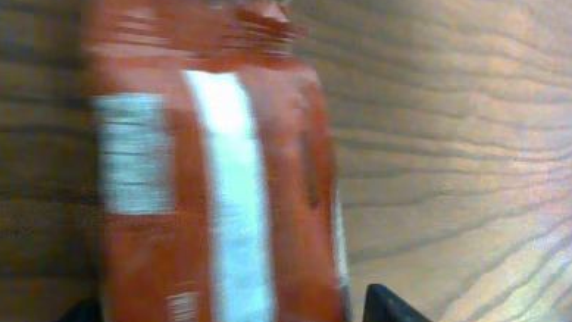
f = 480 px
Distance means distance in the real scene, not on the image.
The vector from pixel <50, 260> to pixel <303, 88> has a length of six centimetres.
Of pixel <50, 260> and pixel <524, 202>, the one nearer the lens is pixel <50, 260>.
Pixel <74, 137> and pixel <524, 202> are twenty-two centimetres apart.
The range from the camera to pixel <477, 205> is twenty-one centimetres.
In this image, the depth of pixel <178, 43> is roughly eight centimetres.
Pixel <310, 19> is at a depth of twelve centimetres.
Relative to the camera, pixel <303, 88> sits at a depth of ten centimetres.
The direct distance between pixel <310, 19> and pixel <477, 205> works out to twelve centimetres.
